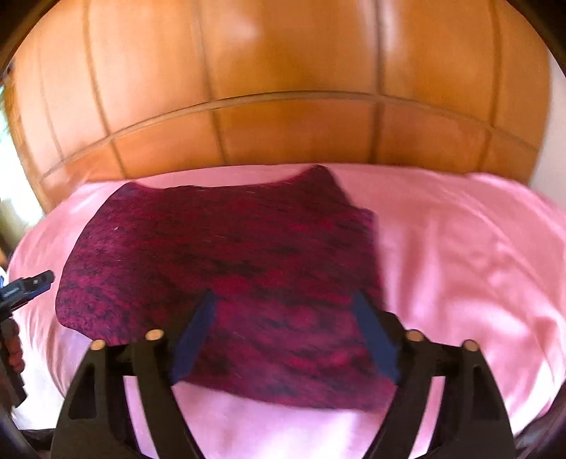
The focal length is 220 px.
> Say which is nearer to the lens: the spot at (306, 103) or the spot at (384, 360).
spot at (384, 360)
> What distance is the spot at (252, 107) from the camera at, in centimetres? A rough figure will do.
45
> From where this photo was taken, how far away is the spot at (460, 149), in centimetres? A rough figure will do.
43
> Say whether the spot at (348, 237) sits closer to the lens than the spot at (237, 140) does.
Yep
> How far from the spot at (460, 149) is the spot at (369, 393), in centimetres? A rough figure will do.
65
